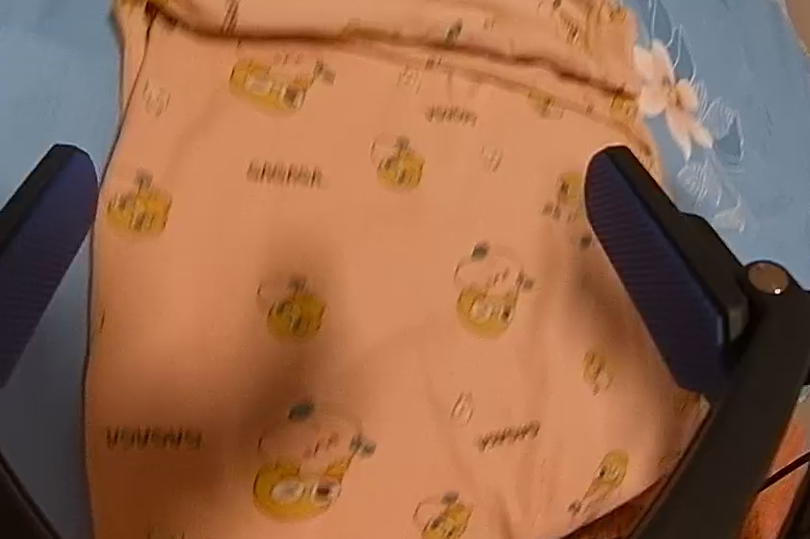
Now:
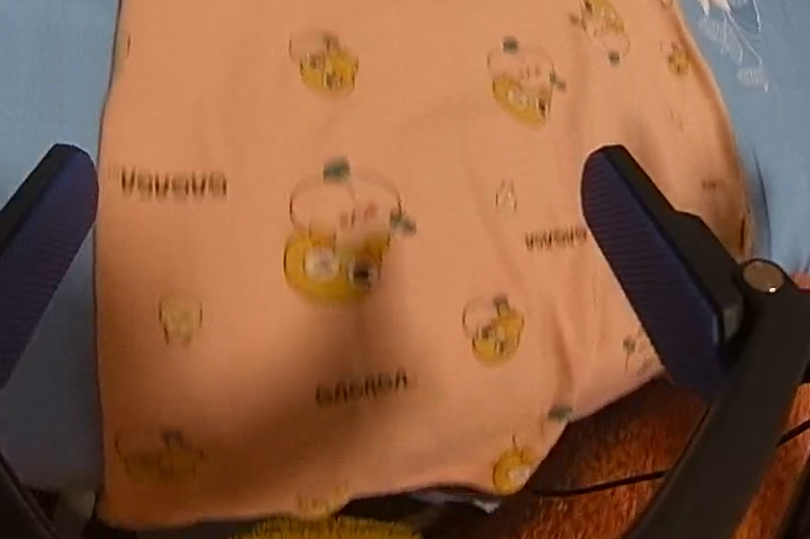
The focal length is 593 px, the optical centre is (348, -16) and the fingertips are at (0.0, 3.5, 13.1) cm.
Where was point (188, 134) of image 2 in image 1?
[164, 394]
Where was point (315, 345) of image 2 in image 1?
out of view
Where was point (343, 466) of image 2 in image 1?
out of view
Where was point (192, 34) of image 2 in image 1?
[162, 298]
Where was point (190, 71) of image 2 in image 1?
[162, 335]
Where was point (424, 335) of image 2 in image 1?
[378, 530]
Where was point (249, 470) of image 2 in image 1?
out of view
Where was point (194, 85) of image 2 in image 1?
[166, 348]
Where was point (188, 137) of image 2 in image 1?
[164, 396]
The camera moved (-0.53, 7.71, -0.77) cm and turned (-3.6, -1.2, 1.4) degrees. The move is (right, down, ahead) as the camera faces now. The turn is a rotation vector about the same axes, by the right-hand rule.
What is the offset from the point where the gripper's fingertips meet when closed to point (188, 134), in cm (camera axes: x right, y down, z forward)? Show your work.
Same point in image 1: (164, 394)
Lens distortion: too large to triangulate
Depth ≈ 16.4 cm
Right of the camera ≈ -4.7 cm
Down from the camera ≈ 4.4 cm
Offset = (right, down, depth) - fingertips = (-4.7, 4.4, 16.4) - (0.0, 3.5, 13.1) = (-4.7, 0.9, 3.3) cm
Between the fingers? no
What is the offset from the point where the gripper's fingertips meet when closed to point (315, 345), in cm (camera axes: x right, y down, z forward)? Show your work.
Same point in image 1: out of view, so can't triangulate
Depth ≈ 14.8 cm
Right of the camera ≈ -0.9 cm
Down from the camera ≈ 10.4 cm
Offset = (right, down, depth) - fingertips = (-0.9, 10.4, 14.8) - (0.0, 3.5, 13.1) = (-0.9, 6.9, 1.7) cm
Between the fingers? no
